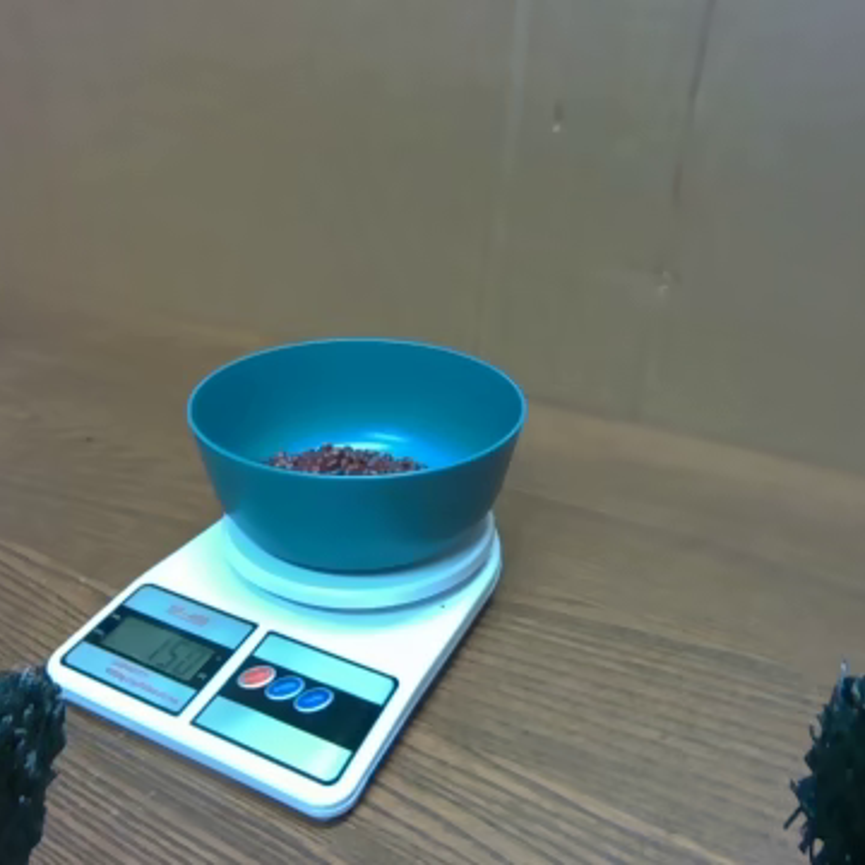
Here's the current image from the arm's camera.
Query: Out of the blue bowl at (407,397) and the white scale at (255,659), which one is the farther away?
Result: the blue bowl
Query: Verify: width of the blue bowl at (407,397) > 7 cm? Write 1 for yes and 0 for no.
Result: 1
